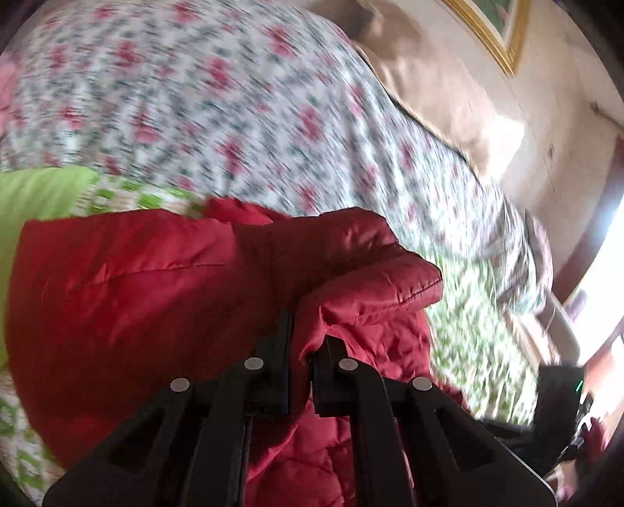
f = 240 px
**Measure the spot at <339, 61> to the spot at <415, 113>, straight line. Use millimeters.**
around 207 mm

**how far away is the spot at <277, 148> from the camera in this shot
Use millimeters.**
around 326 mm

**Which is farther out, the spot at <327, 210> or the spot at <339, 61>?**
the spot at <327, 210>

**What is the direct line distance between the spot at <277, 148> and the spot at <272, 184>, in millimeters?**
around 61 mm

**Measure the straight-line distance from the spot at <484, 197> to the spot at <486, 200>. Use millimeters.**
around 18 mm

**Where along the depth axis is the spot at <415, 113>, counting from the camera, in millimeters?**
around 374 mm

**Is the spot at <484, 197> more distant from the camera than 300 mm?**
yes

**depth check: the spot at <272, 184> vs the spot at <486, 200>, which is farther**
the spot at <486, 200>

